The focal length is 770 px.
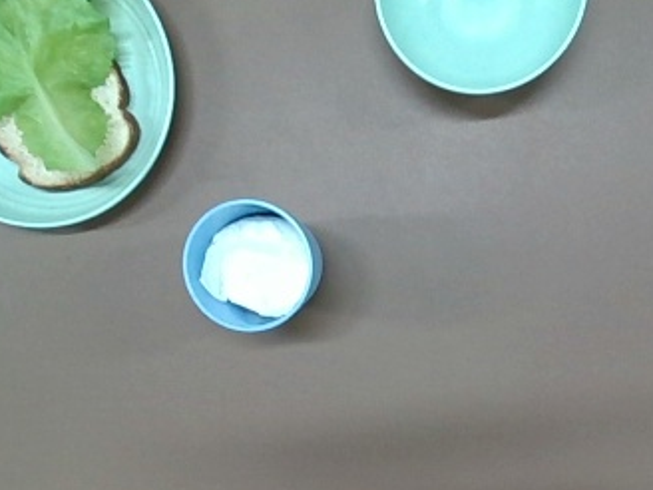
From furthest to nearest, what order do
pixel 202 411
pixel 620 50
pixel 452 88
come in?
pixel 202 411
pixel 620 50
pixel 452 88

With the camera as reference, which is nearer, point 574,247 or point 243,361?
point 574,247

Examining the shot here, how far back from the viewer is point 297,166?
572 mm

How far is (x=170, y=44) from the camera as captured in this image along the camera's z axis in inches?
23.00

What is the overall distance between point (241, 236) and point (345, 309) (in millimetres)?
101

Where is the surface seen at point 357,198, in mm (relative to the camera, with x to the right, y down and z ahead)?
(23, -33, 565)

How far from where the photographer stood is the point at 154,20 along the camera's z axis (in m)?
0.565

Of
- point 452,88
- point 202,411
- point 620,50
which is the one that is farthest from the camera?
point 202,411

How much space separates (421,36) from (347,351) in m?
0.225

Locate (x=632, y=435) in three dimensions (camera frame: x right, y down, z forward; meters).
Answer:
(0.223, 0.138, 0.532)

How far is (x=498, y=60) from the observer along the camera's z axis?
1.763ft

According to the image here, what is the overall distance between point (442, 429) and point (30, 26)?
39.7 cm

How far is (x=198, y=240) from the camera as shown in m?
0.492

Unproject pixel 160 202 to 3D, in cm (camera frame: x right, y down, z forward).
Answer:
(-11.9, -2.9, 58.7)

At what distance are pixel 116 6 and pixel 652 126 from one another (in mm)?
383

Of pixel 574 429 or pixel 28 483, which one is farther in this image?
pixel 28 483

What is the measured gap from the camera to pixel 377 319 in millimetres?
562

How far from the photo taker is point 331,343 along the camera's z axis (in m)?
0.567

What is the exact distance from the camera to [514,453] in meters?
0.545

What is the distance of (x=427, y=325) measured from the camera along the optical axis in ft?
1.825

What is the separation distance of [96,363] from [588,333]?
1.198 feet

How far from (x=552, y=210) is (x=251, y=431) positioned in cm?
27.4

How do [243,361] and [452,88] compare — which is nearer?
[452,88]
